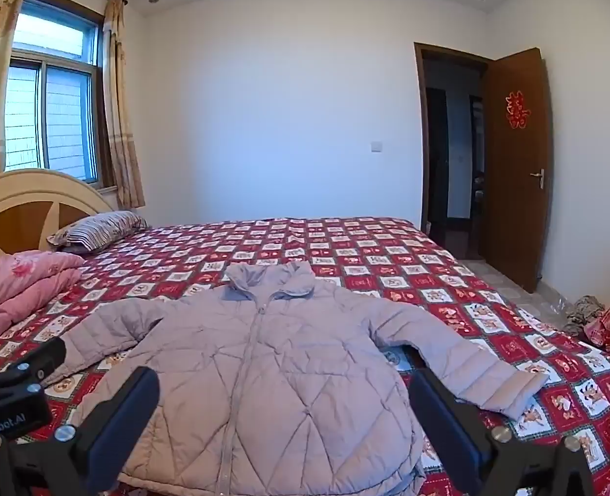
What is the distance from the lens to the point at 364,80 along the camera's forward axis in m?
2.27

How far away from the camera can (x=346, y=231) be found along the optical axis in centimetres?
143.4

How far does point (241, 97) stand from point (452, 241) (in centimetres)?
309.9

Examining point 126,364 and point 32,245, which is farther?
point 32,245

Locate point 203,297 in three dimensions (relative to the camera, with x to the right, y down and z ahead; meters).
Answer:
(-0.256, 0.123, 0.717)

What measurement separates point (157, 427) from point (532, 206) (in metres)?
2.71

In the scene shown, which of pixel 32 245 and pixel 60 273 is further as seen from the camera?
pixel 32 245

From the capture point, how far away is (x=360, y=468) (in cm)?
26.2

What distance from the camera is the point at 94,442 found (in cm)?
5.6

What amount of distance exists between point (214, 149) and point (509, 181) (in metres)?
2.63

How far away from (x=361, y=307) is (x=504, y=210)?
2.55 meters

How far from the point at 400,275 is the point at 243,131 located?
6.558 feet

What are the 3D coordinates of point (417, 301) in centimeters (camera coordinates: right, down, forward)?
(28.5, 12.9, 71.0)

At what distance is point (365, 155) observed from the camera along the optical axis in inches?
97.01

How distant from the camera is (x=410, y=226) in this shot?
1.52 meters

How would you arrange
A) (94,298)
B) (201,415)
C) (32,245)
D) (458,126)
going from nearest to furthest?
(201,415), (94,298), (32,245), (458,126)

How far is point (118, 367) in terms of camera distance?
42.4 cm

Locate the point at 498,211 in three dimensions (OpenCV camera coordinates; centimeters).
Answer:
(188.3, -40.4, 246.1)

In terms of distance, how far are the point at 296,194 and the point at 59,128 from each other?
1.96 metres

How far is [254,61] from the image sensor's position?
2.19 metres

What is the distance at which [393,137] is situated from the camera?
242.3cm

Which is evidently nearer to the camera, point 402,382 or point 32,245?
point 402,382

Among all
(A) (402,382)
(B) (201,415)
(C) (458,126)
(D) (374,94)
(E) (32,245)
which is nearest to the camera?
(B) (201,415)
